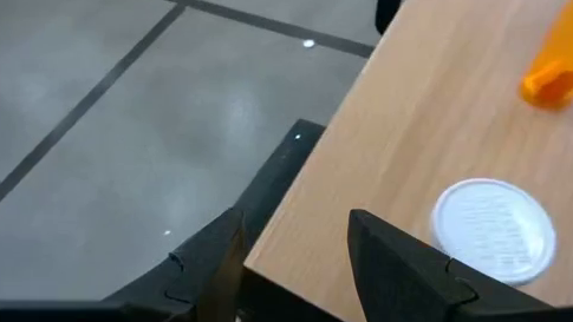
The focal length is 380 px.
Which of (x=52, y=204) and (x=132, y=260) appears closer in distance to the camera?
(x=132, y=260)

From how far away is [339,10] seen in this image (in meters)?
1.754

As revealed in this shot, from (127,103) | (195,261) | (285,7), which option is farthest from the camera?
(285,7)

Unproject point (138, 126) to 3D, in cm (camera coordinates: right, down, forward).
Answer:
(-59.8, -13.9, 152.0)

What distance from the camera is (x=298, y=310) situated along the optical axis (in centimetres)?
11.3

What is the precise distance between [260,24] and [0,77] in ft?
4.205

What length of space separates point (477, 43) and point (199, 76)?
5.017 ft

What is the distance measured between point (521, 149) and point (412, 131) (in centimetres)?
4.7

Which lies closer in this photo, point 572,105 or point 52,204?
point 572,105

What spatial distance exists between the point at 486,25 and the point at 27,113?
74.48 inches

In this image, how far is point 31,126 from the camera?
1584 millimetres

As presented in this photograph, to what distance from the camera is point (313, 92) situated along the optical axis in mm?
1516

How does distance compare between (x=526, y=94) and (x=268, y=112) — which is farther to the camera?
(x=268, y=112)

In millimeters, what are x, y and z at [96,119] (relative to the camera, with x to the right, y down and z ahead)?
(-798, -174, 1563)

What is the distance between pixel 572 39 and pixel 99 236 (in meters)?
1.393

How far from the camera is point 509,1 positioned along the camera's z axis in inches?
8.62

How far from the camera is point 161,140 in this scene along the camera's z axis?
1468 millimetres

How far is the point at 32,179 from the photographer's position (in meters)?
1.438

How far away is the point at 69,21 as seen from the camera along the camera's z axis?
193.7cm

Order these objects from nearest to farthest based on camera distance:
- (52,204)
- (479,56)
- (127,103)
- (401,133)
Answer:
(401,133), (479,56), (52,204), (127,103)

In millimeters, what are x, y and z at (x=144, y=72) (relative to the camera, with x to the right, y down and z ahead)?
(-633, -396, 1675)

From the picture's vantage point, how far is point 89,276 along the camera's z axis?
121.2cm

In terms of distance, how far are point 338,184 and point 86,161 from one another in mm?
1521
